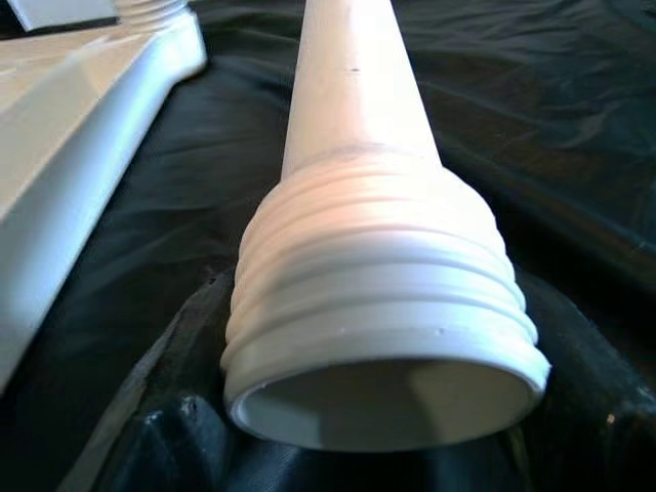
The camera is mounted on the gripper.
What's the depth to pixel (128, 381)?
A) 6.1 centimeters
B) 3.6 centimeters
A)
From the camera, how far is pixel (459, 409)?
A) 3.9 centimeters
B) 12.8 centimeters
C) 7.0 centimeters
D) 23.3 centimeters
C)
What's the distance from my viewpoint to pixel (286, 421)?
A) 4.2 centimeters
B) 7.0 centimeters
B)
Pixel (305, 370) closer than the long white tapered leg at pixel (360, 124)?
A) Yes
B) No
A)
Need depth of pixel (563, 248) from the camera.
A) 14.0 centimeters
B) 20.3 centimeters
A)
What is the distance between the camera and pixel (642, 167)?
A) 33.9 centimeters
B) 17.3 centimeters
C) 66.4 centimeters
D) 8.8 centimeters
B)
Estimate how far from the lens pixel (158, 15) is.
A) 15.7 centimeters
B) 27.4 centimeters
B)
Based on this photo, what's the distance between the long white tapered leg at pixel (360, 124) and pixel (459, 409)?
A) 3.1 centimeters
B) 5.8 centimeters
B)
